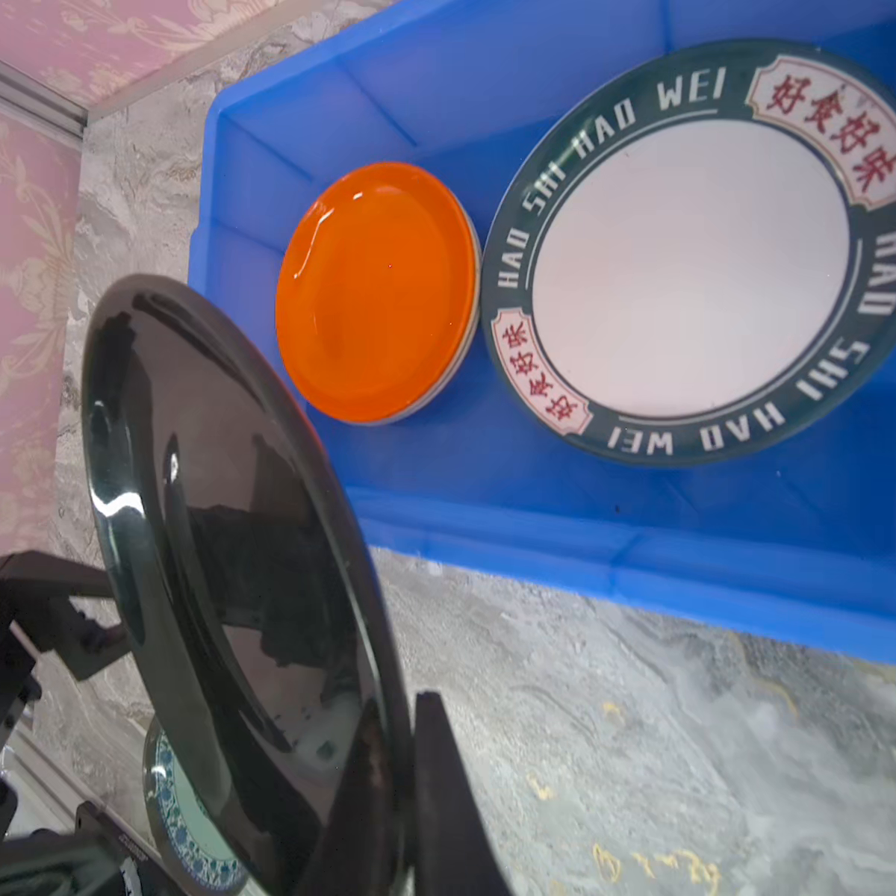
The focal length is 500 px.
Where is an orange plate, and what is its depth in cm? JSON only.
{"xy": [376, 296], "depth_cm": 32.0}
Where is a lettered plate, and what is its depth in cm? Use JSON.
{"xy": [694, 263], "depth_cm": 23.5}
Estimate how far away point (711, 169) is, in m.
0.231
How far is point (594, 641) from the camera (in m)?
0.269
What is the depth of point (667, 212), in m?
0.243
